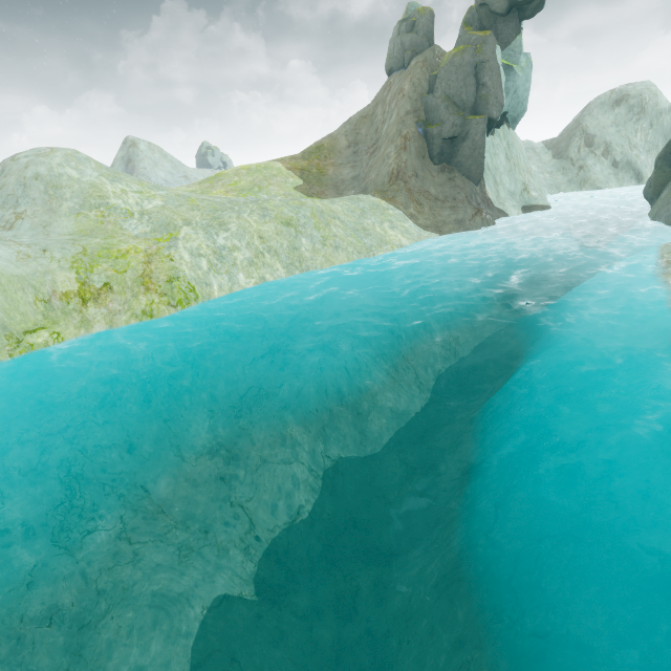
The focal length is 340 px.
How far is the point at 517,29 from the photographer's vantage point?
29188mm

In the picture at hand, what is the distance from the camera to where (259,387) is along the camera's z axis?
14.6 metres

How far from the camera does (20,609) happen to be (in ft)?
28.1

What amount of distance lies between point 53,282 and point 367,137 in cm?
3165

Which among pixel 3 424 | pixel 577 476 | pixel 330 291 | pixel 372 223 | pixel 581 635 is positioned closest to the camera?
pixel 581 635

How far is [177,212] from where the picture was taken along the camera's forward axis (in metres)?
19.6

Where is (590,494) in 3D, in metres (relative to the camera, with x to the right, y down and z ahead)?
(5.37, 3.34, 7.05)

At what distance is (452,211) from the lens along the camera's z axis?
27.8 m

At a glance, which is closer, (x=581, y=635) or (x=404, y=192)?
(x=581, y=635)

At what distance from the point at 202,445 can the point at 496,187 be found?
3374 centimetres

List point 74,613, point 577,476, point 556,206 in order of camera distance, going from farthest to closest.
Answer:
1. point 556,206
2. point 74,613
3. point 577,476

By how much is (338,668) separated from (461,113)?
3499 centimetres

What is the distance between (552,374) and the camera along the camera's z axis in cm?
1083

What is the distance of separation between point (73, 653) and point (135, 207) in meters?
19.2

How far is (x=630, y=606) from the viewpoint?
5.50 metres

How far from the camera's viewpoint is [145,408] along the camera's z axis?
42.2 ft

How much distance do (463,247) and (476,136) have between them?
998 centimetres

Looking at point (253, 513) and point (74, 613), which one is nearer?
point (74, 613)

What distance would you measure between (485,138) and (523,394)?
29.3 m

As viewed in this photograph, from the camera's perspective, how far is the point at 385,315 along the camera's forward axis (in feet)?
62.2

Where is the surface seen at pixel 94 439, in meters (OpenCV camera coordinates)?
(-8.27, 3.59, 11.53)

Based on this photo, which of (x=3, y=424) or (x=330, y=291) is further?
(x=330, y=291)

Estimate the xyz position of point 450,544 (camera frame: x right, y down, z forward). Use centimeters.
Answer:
(315, 574, 921)
